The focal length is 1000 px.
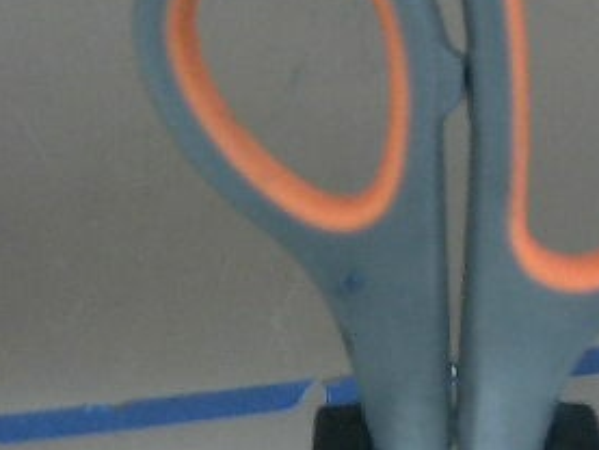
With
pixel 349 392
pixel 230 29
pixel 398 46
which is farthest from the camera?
pixel 349 392

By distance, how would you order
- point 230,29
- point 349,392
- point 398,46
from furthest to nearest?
point 349,392 > point 230,29 > point 398,46

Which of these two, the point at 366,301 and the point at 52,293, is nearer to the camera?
the point at 366,301

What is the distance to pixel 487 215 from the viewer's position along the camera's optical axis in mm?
139

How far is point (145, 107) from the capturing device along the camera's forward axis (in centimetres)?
32.8

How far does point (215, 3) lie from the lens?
0.322 meters

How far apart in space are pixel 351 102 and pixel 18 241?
117mm

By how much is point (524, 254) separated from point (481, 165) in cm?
1.4

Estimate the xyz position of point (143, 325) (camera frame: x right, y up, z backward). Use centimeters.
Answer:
(-5.1, -3.3, -34.5)

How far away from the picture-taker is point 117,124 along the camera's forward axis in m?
0.328

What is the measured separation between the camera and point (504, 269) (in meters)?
0.140

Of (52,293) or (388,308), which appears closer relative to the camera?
(388,308)

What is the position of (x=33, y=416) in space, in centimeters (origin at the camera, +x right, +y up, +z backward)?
(-8.7, -6.2, -34.9)

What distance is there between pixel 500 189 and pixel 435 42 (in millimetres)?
23

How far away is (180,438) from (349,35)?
0.484ft

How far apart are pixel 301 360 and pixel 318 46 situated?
108 mm

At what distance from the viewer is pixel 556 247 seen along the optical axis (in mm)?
351

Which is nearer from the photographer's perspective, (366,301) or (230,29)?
(366,301)

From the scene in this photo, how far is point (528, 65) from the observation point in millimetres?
334

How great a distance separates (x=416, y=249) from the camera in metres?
0.139

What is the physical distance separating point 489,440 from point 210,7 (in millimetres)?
211

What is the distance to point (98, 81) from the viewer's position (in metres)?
0.325

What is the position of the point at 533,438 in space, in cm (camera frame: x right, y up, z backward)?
(3.3, -3.0, -14.5)
